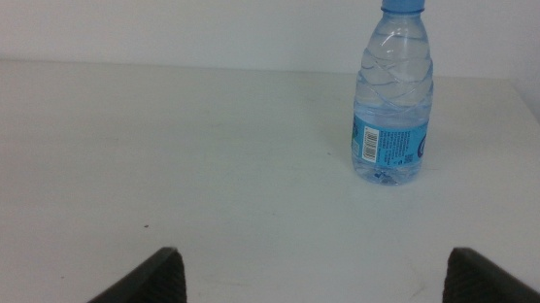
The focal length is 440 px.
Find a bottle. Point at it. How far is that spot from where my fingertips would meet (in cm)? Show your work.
Where the fingertips would meet: pixel (317, 277), depth ~ 11.9 cm
Bottle: pixel (393, 83), depth ~ 33.5 cm
Forward = object depth - fingertip depth = 33.5 - 11.9 = 21.6 cm
Right of the fingertips ~ 7.0 cm
Down from the fingertips ~ -9.0 cm
Total distance = sqrt(forward**2 + right**2 + down**2) = sqrt(21.6**2 + 7.0**2 + (-9.0)**2) = 24.4 cm
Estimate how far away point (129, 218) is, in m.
0.363
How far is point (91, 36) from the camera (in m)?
0.653
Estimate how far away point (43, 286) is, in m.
0.302
